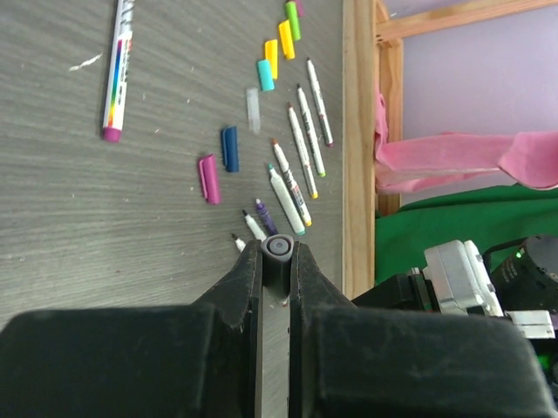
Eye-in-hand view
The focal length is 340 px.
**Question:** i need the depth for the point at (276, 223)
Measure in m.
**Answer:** around 0.397 metres

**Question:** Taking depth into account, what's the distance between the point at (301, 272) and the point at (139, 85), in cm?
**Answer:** around 19.5 centimetres

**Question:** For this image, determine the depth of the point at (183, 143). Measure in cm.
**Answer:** around 27.0 centimetres

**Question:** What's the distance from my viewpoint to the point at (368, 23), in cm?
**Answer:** around 54.5 centimetres

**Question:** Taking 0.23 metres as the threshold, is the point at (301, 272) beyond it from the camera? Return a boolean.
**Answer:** false

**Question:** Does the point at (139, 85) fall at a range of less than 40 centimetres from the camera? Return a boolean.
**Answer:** true

